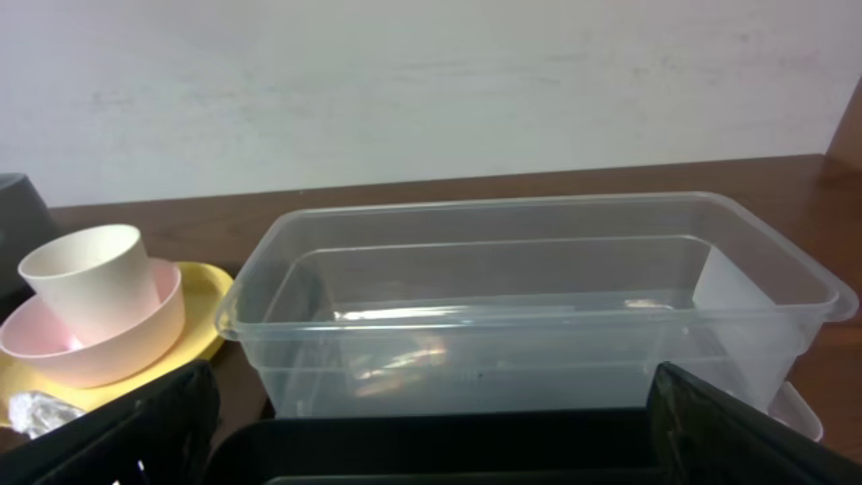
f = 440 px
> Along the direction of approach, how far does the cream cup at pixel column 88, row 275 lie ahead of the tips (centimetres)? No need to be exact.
18 centimetres.
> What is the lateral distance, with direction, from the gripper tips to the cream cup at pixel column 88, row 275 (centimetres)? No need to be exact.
23 centimetres to the left.
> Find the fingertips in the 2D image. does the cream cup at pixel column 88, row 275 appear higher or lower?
Higher.
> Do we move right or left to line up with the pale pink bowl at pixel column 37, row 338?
Left.
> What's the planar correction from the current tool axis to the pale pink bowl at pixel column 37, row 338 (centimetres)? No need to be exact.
28 centimetres to the left, 12 centimetres down.
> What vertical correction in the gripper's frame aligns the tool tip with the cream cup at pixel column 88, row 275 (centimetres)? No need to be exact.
7 centimetres down.
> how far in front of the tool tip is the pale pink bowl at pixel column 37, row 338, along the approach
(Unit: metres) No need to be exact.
0.18 metres.
